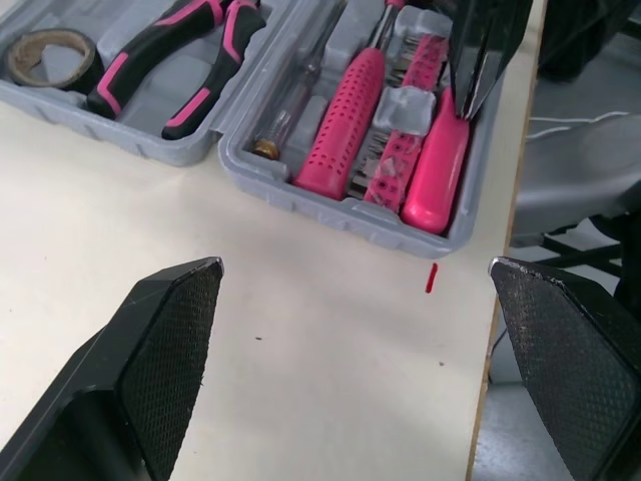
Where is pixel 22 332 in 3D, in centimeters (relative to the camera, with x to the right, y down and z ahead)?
(-11.8, 3.7, 15.2)

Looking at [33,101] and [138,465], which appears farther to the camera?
[33,101]

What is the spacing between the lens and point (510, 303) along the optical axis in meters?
0.09

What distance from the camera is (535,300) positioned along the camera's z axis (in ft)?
0.27

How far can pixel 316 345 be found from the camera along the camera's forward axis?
0.17 metres

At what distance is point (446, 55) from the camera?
23.0cm

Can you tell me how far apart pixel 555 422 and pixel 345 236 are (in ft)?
0.41

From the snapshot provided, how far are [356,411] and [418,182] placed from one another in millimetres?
105

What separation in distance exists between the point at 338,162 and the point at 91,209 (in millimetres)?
115

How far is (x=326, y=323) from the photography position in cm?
17.0

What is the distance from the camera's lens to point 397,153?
0.643 ft

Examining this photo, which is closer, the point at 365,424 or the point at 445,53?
the point at 365,424

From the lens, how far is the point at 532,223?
39.4cm

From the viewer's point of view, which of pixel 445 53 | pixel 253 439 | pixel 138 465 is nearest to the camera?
pixel 138 465

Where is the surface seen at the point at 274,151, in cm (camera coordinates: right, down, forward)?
(-2.3, -4.2, 19.1)

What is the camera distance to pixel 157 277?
0.256ft

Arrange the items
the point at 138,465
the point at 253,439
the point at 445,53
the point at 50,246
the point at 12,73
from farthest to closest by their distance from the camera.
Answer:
the point at 445,53
the point at 12,73
the point at 50,246
the point at 253,439
the point at 138,465

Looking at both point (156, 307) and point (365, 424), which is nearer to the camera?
point (156, 307)

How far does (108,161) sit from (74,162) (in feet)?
0.05

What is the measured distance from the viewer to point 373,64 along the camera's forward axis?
0.22 metres

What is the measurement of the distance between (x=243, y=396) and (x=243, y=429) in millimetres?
12

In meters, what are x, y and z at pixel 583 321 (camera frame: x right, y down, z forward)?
(0.045, 0.015, 0.068)

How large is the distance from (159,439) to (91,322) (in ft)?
0.37
